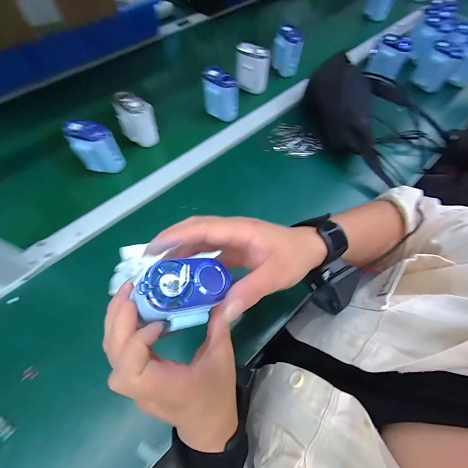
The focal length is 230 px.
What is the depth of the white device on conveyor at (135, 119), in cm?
45.0
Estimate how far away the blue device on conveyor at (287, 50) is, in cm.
56.5
